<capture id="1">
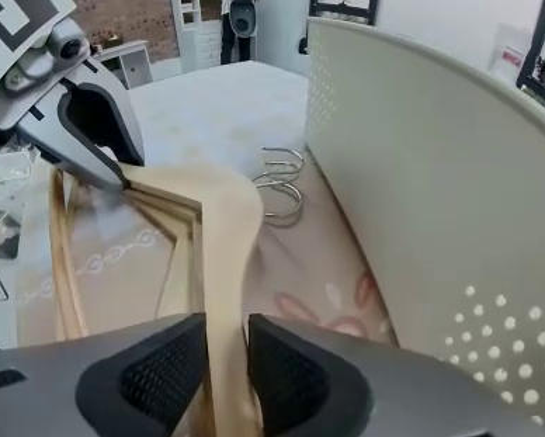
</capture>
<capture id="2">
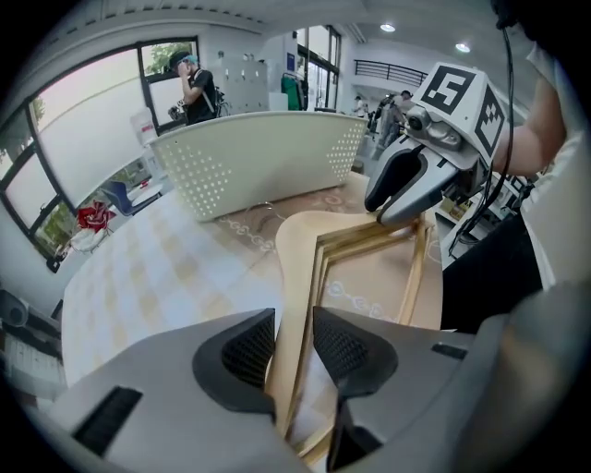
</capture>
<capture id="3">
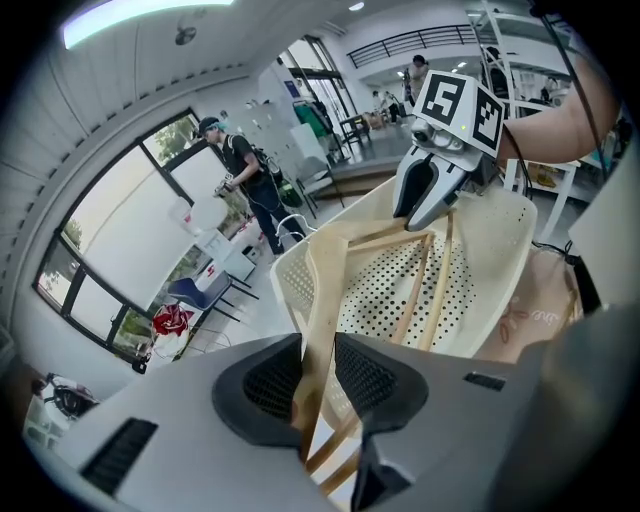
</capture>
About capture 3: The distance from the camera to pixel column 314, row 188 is 200.2 cm.
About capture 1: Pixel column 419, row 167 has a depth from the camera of 10.1 cm.
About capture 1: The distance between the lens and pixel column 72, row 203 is 16.3 cm.
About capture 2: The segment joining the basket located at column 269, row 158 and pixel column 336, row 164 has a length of 13.5 cm.
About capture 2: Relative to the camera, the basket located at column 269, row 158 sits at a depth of 18.0 cm.
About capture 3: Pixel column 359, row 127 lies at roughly 366.4 cm from the camera.
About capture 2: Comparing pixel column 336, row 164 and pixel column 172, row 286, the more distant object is pixel column 336, row 164.
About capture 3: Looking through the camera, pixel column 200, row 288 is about 153.3 cm away.
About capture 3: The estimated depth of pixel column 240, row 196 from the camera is 242.0 cm.
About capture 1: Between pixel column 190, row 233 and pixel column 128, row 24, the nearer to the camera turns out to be pixel column 190, row 233.
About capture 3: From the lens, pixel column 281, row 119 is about 187.0 cm away.
